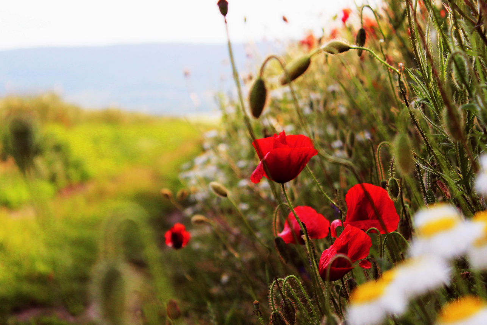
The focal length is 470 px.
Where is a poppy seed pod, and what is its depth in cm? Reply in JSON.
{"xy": [403, 154], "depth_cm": 25.2}
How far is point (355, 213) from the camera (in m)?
0.35
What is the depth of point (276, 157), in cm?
34.5
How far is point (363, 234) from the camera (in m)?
0.33
